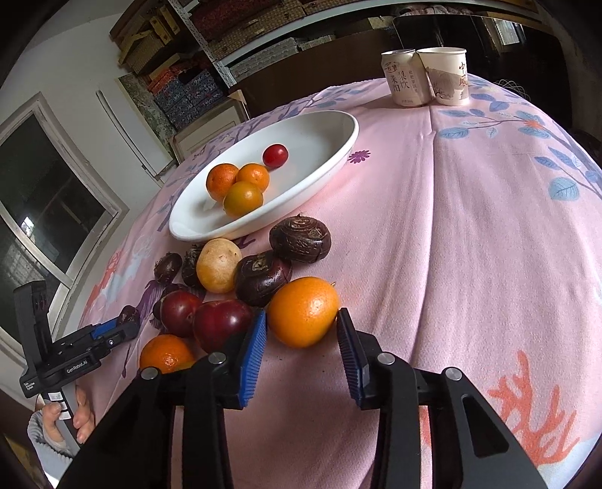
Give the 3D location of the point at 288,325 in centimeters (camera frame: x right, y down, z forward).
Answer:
(-0.7, 3.4, 11.0)

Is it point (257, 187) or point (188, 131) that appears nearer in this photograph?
point (257, 187)

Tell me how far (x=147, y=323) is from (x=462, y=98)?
1.616 ft

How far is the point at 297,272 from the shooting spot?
0.17 meters

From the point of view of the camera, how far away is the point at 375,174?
19.6cm

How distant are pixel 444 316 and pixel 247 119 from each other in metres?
1.27

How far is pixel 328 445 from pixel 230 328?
8.4 centimetres

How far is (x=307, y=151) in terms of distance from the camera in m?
0.27

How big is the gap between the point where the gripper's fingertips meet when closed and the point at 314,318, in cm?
2.1

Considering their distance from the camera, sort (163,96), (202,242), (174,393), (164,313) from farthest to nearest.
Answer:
(163,96) → (202,242) → (164,313) → (174,393)

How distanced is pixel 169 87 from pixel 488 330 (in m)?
1.81

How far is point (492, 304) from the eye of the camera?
88mm

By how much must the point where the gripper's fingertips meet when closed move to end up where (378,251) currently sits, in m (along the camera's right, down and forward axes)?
(0.048, -0.039, 0.017)

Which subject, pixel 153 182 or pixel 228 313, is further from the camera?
pixel 153 182

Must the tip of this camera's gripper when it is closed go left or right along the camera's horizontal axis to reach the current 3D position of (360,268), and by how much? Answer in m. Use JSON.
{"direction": "right", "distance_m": 0.035}

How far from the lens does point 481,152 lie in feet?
0.48

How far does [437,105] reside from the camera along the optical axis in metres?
0.24

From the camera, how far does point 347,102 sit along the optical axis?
36.0 centimetres

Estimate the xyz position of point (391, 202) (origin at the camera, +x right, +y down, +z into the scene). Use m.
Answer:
(0.068, -0.042, 0.167)

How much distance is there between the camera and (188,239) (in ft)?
0.63

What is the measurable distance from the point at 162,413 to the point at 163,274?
20.5 centimetres

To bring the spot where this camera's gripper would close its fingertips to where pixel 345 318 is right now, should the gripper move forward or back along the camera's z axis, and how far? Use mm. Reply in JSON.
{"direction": "back", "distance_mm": 23}

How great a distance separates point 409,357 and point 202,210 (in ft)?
0.95

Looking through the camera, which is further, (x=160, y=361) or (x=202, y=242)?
(x=202, y=242)

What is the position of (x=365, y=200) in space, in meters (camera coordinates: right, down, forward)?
(0.051, -0.046, 0.182)

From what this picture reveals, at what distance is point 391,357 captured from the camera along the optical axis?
0.07 m

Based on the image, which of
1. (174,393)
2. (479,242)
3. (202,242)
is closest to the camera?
(174,393)
